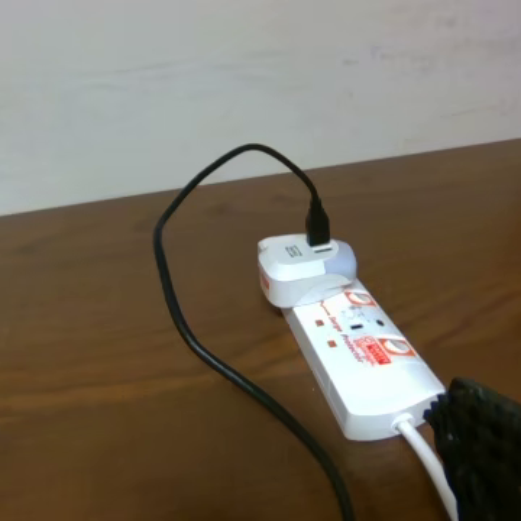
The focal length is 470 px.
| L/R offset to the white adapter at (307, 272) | Right by 8 cm. |
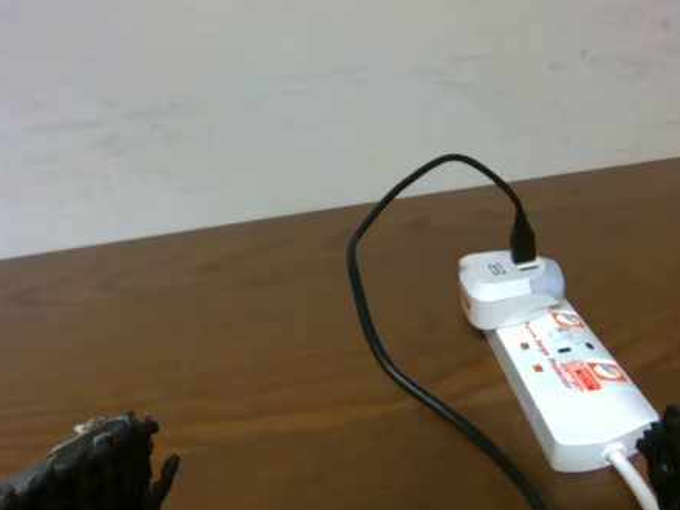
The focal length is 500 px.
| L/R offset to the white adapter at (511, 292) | Right by 8 cm. |
